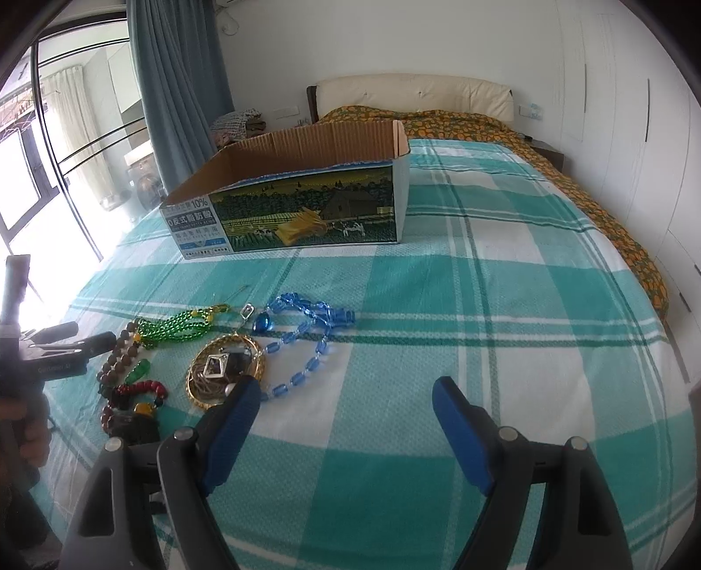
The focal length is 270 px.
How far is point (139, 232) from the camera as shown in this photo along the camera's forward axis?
0.436m

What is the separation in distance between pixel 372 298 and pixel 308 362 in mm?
73

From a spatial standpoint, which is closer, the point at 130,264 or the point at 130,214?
the point at 130,264

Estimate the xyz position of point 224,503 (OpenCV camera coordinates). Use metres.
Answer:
(-0.073, 0.125, 0.105)

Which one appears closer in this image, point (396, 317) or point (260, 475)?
point (260, 475)

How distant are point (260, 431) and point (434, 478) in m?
0.105

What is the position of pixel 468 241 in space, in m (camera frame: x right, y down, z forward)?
(0.120, -0.046, 0.256)

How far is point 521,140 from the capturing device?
1.584 meters

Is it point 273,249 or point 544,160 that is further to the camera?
point 544,160

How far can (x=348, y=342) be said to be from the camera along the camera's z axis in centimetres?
18.6

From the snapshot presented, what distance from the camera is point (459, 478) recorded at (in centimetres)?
10.8

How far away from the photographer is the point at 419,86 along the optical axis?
5.532ft

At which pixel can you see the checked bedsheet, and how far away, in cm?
(482, 307), 19.2 cm

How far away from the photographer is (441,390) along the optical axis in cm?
9.8

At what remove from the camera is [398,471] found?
4.59 inches

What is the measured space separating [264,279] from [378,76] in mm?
2272

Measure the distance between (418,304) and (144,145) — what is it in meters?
2.837

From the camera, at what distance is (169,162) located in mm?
1376
